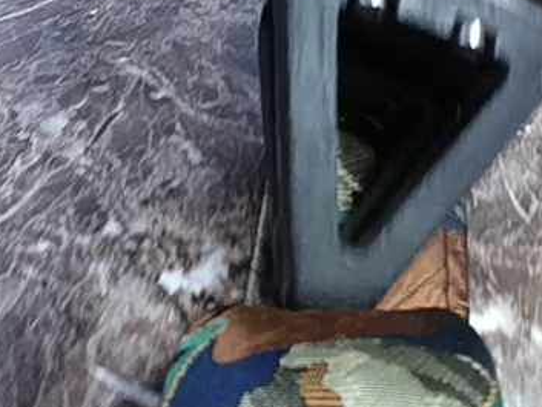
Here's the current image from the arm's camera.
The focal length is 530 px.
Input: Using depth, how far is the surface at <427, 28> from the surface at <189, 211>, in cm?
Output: approximately 9 cm
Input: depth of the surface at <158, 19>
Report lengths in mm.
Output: approximately 219 mm
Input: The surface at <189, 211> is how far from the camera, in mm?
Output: approximately 151 mm
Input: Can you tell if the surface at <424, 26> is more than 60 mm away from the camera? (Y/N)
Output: Y
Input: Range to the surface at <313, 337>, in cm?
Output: approximately 7 cm
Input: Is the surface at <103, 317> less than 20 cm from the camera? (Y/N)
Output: Y
